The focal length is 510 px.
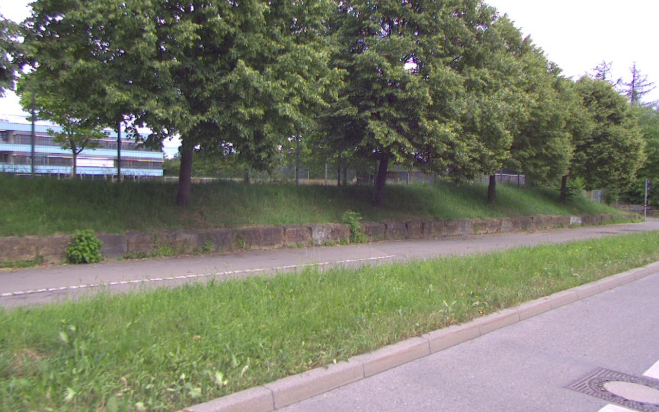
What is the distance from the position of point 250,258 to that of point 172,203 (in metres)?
3.75

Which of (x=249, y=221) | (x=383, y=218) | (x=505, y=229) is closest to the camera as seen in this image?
(x=249, y=221)

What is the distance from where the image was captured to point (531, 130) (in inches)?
1063

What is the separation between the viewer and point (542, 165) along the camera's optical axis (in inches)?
975

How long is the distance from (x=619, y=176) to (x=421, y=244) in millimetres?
19908

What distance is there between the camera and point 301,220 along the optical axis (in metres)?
16.4

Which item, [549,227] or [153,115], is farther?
[549,227]

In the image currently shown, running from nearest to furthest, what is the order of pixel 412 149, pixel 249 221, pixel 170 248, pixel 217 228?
pixel 170 248 < pixel 217 228 < pixel 249 221 < pixel 412 149

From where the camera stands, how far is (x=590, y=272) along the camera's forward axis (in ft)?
30.6

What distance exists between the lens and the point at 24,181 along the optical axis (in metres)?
12.8

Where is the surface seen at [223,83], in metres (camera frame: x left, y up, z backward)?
(2.47, 2.74, -11.59)

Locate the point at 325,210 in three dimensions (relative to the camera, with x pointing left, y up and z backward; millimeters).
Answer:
(176, -139, -18565)

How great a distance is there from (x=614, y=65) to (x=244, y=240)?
54536 millimetres

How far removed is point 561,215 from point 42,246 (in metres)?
26.2

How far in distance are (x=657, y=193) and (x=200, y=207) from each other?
4238cm

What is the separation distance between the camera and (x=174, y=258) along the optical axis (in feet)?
38.5

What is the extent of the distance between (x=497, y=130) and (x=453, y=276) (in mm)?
11175

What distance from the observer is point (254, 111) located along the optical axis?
11.4 metres

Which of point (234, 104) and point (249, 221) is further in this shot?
point (249, 221)

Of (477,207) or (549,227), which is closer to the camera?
(477,207)

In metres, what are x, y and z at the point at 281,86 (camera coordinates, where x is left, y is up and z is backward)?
(1.09, 2.59, -11.38)

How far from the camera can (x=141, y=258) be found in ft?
38.6

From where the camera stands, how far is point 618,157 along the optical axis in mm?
30439
